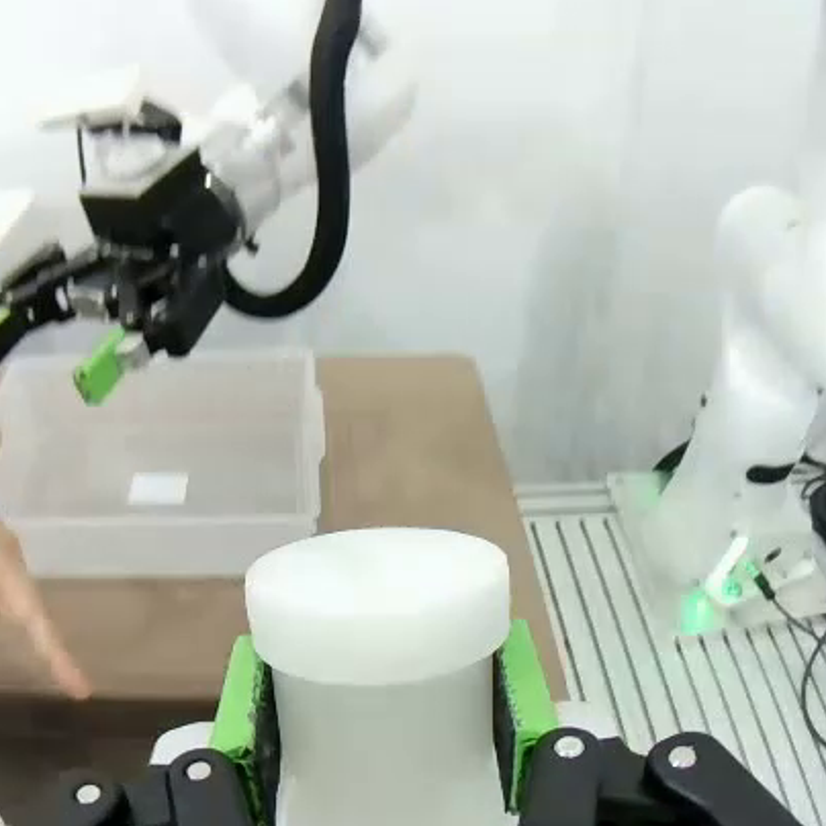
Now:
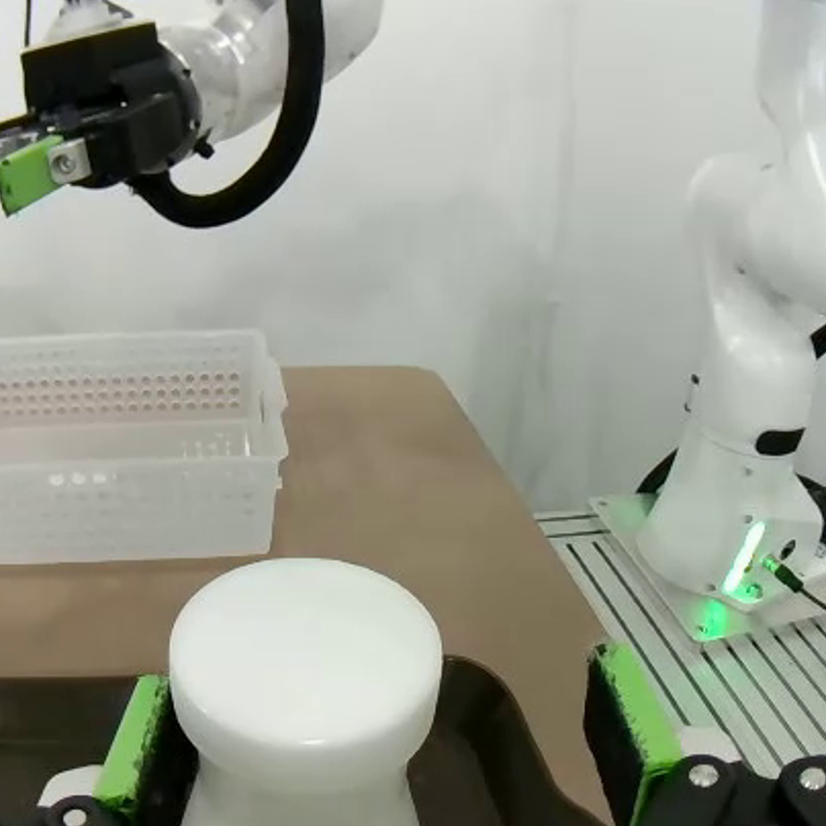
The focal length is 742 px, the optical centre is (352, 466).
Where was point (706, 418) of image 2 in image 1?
[706, 439]
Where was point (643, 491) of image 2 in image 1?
[660, 469]
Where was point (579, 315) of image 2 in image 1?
[639, 257]
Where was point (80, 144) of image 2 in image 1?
[140, 341]
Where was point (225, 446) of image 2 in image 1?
[278, 460]
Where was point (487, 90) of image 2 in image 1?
[558, 42]
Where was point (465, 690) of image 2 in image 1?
hidden
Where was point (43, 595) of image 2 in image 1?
[132, 608]
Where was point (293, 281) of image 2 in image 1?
[361, 218]
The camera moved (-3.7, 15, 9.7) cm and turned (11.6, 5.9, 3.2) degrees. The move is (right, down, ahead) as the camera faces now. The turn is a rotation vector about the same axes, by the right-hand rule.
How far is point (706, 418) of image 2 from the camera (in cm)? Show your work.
Same point in image 1: (706, 439)
Lens distortion: too large to triangulate
Depth ≈ 66.9 cm
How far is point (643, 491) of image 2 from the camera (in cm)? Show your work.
Same point in image 1: (660, 469)
Lens distortion: too large to triangulate
Depth ≈ 85.9 cm
